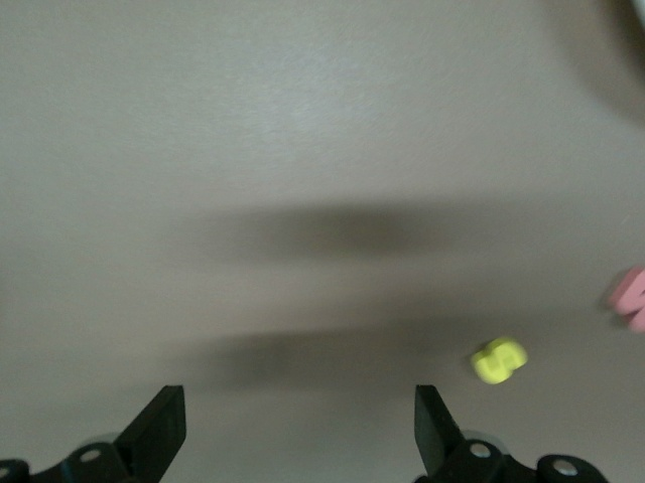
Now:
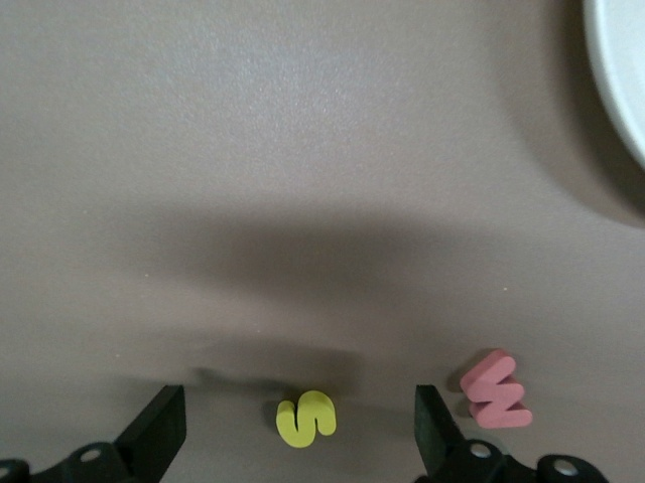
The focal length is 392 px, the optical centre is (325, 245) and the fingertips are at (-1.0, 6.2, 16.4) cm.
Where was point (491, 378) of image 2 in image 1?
[634, 292]
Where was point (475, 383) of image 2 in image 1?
[622, 299]
